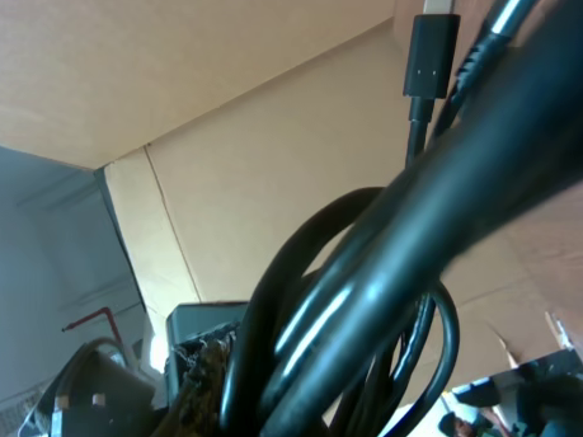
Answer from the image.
In the actual world, the spot at x=117, y=75 is how far from the spot at x=235, y=27 in mm? Roughly is fine. Number only. 218
I'm checking: the spot at x=342, y=89 further than 400 mm from the camera? yes
Would the spot at x=169, y=275 be farther from the viewpoint than the spot at x=74, y=236? no
Taking depth into account, what's the distance between the spot at x=22, y=175 and the spot at x=74, y=236 in mm? Roughly is fine. Number only. 590
closest to cam between the spot at x=167, y=132 and the spot at x=235, y=27? spot at x=235, y=27
Check which of the spot at x=117, y=75 and the spot at x=22, y=175 is farther from the camera. spot at x=22, y=175
